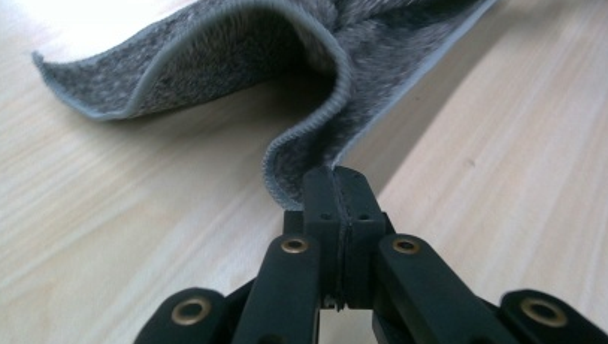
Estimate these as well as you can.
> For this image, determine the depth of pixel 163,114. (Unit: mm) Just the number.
178
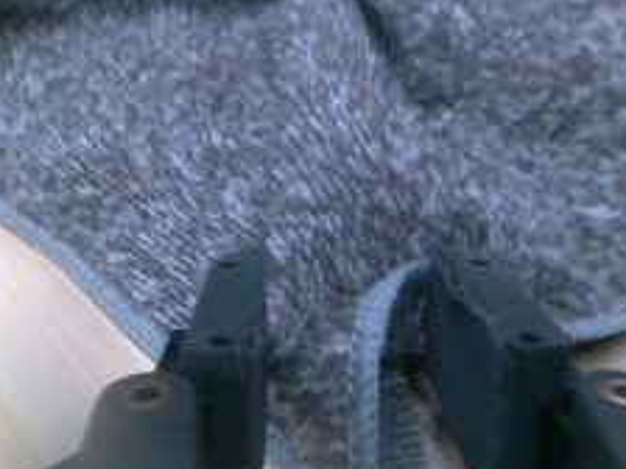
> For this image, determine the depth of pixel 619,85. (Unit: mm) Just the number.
156
